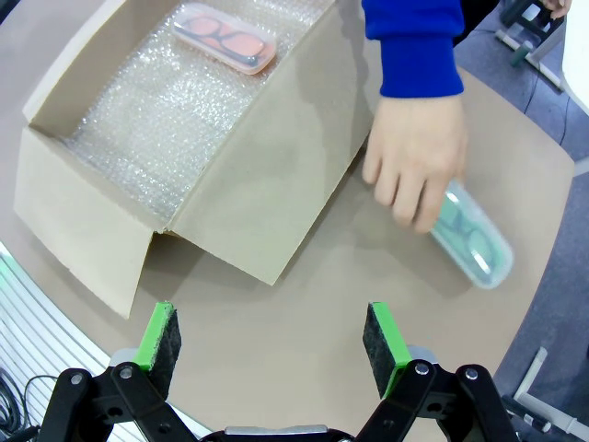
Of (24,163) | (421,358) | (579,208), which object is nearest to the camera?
(421,358)

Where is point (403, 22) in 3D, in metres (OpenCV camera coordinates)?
(0.090, -0.170, 0.229)

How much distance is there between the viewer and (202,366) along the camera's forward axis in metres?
0.36

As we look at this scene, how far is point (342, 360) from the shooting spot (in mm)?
361

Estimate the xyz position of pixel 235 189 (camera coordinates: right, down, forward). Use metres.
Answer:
(-0.056, -0.036, 0.306)

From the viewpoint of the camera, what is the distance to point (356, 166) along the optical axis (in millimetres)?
388

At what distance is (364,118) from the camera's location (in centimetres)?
35.9

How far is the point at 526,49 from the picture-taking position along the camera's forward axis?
1178 millimetres

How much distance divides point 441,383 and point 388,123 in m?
0.24

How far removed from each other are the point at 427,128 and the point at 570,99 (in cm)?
181.7

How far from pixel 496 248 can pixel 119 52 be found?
1.729 feet

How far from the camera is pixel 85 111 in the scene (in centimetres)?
38.0

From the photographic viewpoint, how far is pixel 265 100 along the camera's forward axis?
299 millimetres

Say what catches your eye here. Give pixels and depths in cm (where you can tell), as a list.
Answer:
- pale pink translucent glasses case (225, 35)
- open cardboard box (249, 197): 31.4 cm
- mint green case (474, 236): 30.6 cm

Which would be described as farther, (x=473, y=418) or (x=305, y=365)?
(x=305, y=365)

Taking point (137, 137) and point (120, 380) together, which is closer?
point (120, 380)

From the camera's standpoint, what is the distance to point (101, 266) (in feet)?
1.00

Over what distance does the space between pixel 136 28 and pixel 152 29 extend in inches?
1.17
